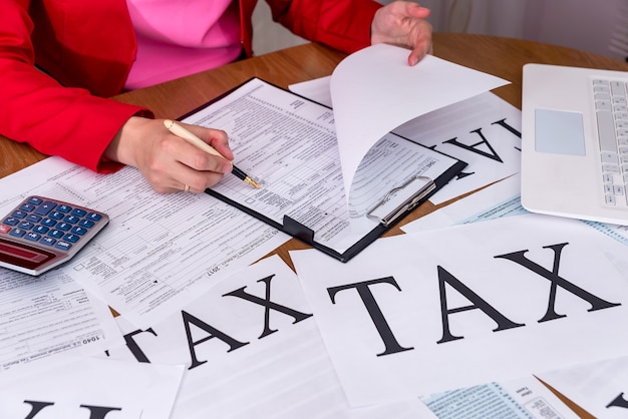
(1) Now find how far the paper with tax text near [456, 134] is from the white sheet of paper near [310, 163]. Use cm. Number only.
Solution: 20
(2) depth of the clipboard metal clip
Use cm. Number only.
Solution: 127
(3) Guess how far the black clipboard is from the lens. Use cm. Number only.
Solution: 125
(4) Camera-to-paper with tax text near [456, 134] range (cm)? Number only.
Solution: 139
(5) How far does the white sheet of paper near [310, 163] lie from the point of view of this shot (cm)? Number only.
Solution: 133
